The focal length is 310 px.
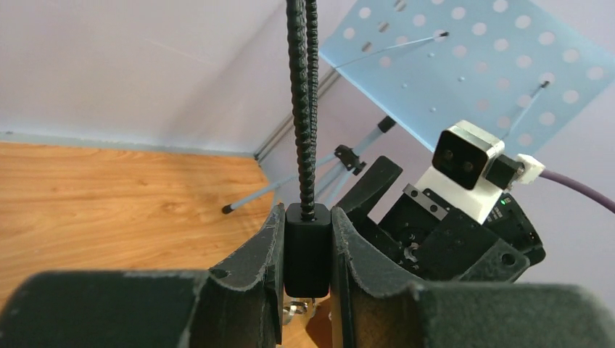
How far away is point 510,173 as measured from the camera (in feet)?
0.725

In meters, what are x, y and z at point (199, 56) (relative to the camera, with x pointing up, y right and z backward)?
(0.240, -0.227, -0.620)

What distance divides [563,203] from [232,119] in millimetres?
789

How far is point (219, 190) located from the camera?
786 millimetres

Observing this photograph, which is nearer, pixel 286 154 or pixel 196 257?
pixel 196 257

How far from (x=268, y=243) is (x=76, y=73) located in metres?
0.590

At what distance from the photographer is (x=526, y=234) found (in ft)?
0.881

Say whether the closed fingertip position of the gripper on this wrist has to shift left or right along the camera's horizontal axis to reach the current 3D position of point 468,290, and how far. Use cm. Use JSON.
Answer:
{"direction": "right", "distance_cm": 1.8}

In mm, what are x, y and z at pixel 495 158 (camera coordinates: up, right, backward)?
(13, 132, -225)

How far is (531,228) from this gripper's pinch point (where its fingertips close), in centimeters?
22.8

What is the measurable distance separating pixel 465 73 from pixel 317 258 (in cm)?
50.0

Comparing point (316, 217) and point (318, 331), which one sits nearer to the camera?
point (316, 217)

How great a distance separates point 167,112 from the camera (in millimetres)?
687

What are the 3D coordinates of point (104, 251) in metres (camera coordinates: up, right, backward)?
(-0.119, -0.330, -0.491)

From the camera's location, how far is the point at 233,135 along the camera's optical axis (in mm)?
904

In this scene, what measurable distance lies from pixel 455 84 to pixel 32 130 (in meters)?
0.731

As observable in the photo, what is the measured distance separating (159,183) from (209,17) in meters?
0.347

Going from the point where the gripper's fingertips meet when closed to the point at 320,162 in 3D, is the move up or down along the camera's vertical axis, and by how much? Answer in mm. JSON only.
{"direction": "up", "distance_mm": 47}

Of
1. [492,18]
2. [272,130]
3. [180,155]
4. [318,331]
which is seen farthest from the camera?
[272,130]

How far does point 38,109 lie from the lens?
519mm

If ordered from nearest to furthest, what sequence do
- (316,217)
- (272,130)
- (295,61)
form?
(295,61)
(316,217)
(272,130)

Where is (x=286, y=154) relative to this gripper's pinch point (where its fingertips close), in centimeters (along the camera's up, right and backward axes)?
(9.1, -8.3, -85.7)

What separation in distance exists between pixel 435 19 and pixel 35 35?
1.984 ft

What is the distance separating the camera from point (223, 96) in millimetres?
749

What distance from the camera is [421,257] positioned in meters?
0.233

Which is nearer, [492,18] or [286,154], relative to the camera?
[492,18]

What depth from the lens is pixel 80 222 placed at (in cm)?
49.3
